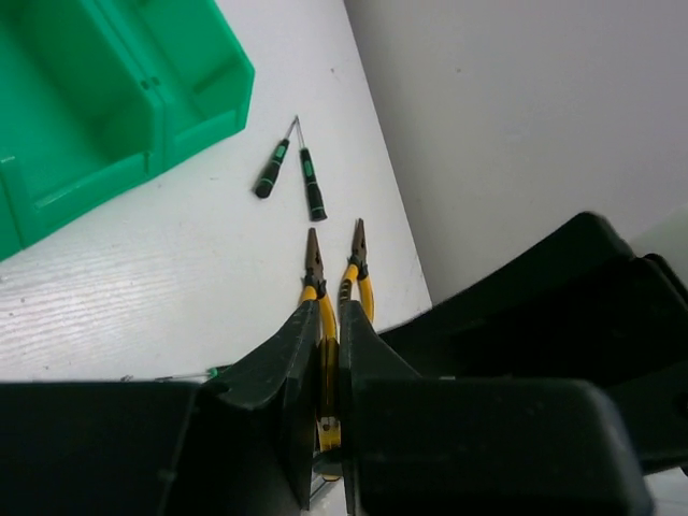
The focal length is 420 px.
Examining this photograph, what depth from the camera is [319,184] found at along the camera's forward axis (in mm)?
568

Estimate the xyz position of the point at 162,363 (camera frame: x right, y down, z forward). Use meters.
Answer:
(-0.150, 0.082, 0.342)

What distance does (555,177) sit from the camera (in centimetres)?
66.2

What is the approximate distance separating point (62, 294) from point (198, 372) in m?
0.125

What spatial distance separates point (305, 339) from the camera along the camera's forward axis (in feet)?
0.347

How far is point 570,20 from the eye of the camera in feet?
2.010

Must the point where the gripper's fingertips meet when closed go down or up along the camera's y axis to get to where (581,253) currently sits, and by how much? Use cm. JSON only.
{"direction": "up", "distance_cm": 2.0}

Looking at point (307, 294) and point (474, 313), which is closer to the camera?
point (474, 313)

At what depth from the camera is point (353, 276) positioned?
0.570 meters

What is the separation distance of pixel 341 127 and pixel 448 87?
226 mm

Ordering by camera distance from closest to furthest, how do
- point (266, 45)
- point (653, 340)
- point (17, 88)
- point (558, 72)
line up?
point (653, 340) < point (17, 88) < point (266, 45) < point (558, 72)

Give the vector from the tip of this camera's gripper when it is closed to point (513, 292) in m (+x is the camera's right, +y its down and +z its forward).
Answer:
(0.066, -0.006, 0.003)

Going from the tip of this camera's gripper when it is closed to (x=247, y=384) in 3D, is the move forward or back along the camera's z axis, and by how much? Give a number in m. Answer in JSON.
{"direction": "back", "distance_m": 0.074}

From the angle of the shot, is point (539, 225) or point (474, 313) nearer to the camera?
point (474, 313)

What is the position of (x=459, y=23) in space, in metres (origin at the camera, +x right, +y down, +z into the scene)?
(0.190, -0.404, 0.698)

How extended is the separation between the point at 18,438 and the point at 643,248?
71.9cm

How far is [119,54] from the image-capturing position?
28.6 cm

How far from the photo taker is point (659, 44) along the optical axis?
0.562m

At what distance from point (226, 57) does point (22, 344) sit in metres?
0.288

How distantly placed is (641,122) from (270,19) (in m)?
0.537

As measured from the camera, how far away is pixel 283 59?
0.568m

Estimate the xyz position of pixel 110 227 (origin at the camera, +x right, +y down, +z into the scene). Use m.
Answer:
(-0.188, -0.029, 0.331)

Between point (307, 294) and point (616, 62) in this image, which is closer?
point (307, 294)

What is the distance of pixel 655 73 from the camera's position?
56.9 centimetres

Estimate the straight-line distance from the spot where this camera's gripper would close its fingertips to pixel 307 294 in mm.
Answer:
344

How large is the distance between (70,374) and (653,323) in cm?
33.3

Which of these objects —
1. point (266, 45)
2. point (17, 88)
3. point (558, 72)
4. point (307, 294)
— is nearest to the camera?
point (17, 88)
